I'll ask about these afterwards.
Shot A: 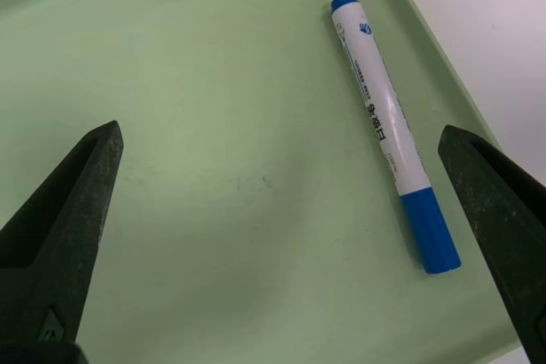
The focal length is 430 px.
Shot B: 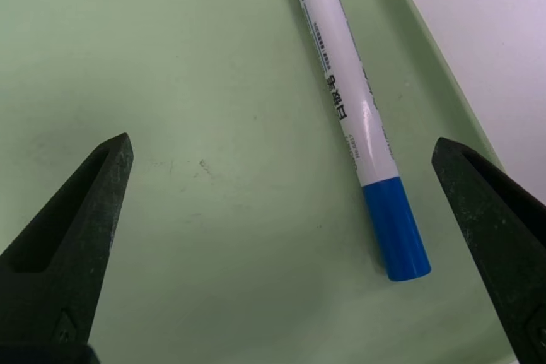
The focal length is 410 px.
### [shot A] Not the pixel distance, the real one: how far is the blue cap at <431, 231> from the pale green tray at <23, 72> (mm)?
About 224 millimetres apart.

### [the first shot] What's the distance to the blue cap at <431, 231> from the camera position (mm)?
The blue cap at <431, 231> sits about 196 millimetres away.

